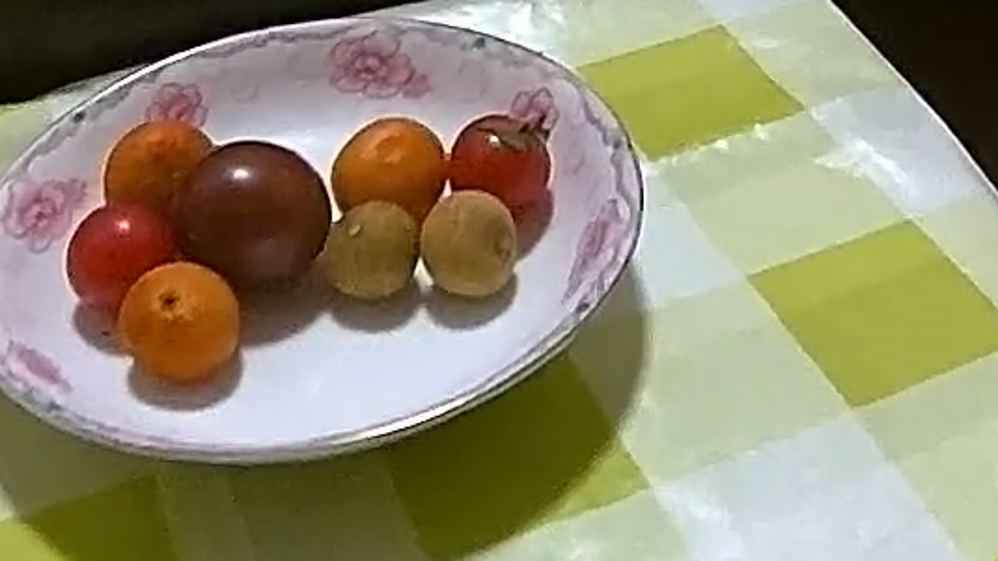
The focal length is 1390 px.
Operator: Before the grasp: does the dark purple tomato fit within a 0.1 m grip aperture? Yes or no?
Robot: Yes
Operator: Can you tell how far the dark purple tomato is from the camera?
Robot: Roughly 0.345 m
